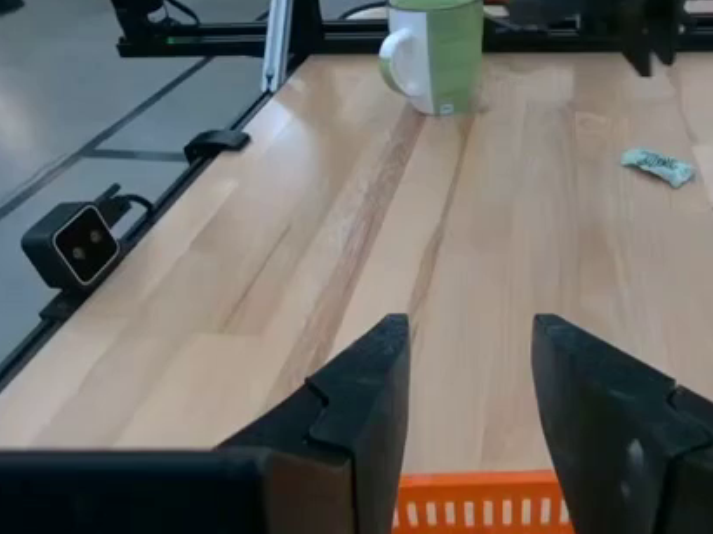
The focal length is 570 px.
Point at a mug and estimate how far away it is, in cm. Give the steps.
Location: (433, 42)
Opposite edges: (381, 49), (480, 49)
Span in pixels = 480 − 381 = 99 px
Actual span ≈ 9.3 cm
Depth = focal length × actual span / span in pixels = 570 × 9.3 / 99 = 53.5 cm
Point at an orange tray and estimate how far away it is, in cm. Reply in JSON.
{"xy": [465, 512], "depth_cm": 20.5}
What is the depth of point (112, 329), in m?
0.355
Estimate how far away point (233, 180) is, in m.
0.487
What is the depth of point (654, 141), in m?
0.475
